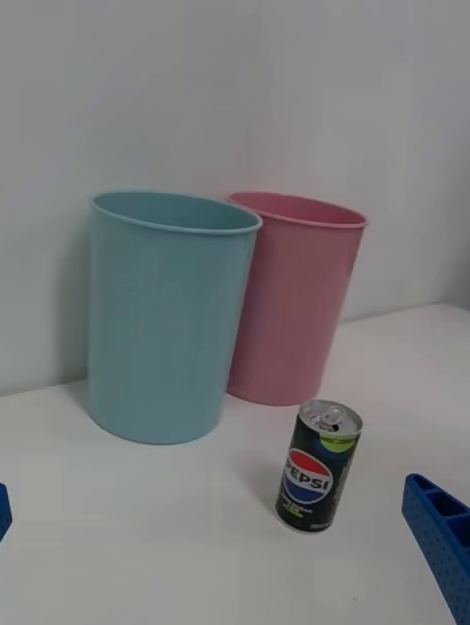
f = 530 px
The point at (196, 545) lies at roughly 0.387 m from the camera.
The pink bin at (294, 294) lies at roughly 0.562 m from the camera.
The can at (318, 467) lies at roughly 0.398 m from the camera.
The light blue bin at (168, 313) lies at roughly 0.452 m from the camera.
